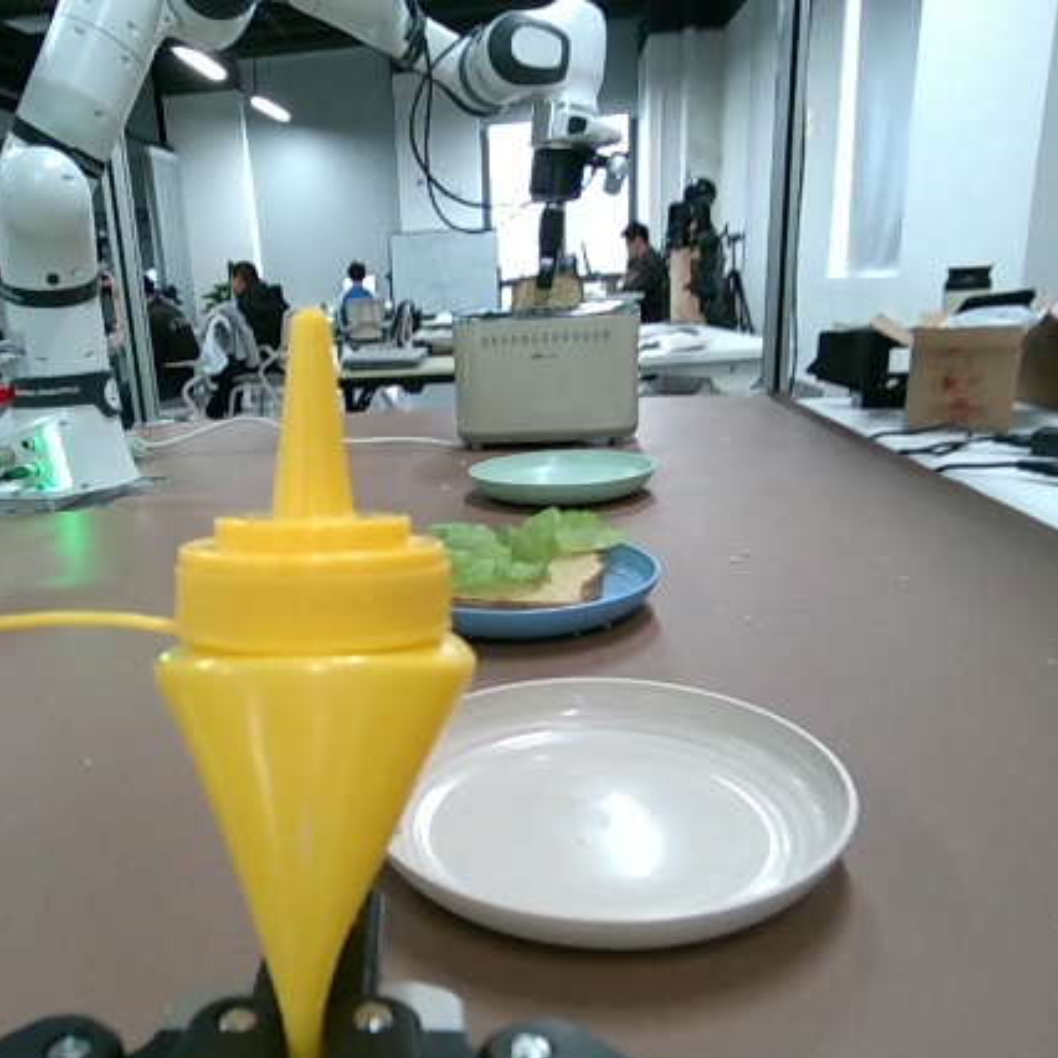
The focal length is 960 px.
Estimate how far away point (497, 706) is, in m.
0.479
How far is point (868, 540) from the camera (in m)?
0.796
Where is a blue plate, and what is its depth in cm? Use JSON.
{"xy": [488, 622], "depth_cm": 60.6}
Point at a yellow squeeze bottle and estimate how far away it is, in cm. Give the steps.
Pixel: (319, 671)
Opposite edges: (204, 779), (444, 715)
Apparent size = √((444 - 204)² + (779 - 715)²) = 248 px
Actual size ≈ 3.3 cm
Distance from the camera = focal length · actual size / apparent size = 960 · 3.3 / 248 = 12.8 cm
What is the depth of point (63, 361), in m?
1.136
